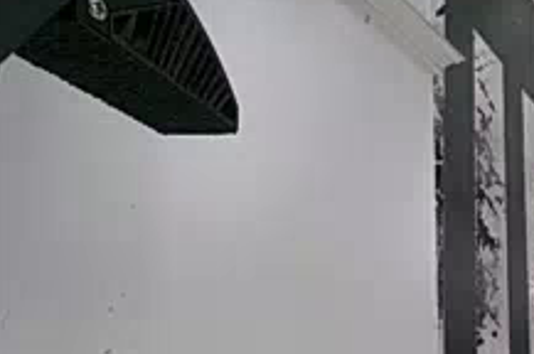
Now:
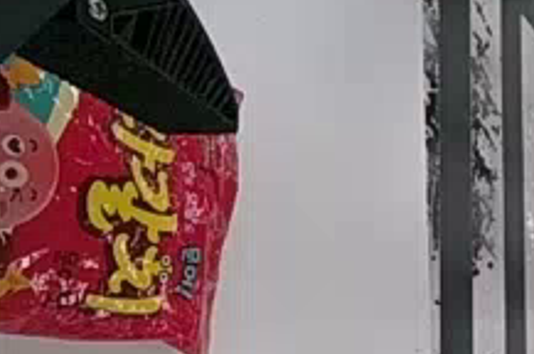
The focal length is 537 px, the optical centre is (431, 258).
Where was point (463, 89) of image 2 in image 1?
[467, 162]
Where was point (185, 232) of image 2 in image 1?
moved
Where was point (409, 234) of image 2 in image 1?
[418, 318]
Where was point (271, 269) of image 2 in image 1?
out of view
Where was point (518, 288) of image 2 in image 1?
out of view
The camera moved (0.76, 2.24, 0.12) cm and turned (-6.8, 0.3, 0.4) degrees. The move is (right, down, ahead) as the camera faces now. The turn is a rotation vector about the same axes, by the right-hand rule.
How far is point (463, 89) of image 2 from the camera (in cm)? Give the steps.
In image 1: (467, 162)
Lens distortion: small
Corrected for the turn = (467, 162) rotated by (6.8, -0.3, -0.4) degrees = (464, 94)
Disparity in y = 94 - 89 = 5 px, too small to triangulate
Estimated depth ~ 250.9 cm
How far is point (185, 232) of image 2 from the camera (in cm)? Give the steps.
In image 1: it moved, so can't triangulate
Estimated depth ~ 29.6 cm
